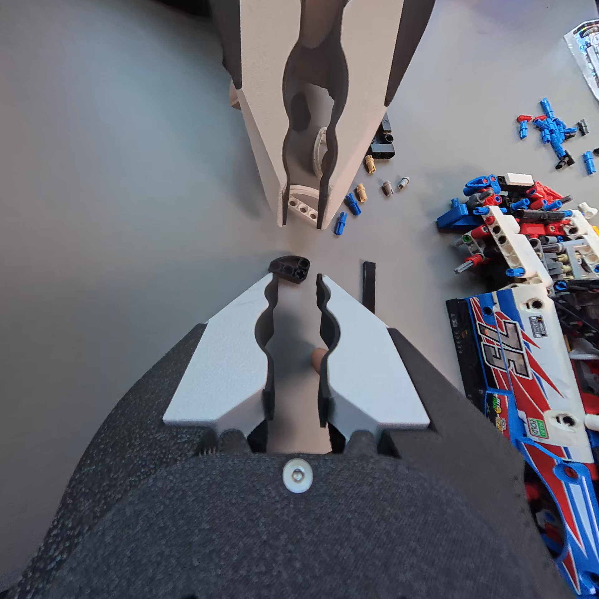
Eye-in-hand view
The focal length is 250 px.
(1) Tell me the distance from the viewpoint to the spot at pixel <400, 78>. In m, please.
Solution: 0.114 m
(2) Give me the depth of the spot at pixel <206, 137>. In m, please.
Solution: 0.163 m
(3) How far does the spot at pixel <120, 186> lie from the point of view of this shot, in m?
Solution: 0.144 m
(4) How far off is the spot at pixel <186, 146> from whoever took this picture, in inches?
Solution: 6.2 in
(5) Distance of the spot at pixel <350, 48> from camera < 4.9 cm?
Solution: no
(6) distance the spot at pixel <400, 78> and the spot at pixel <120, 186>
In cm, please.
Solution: 15.6 cm
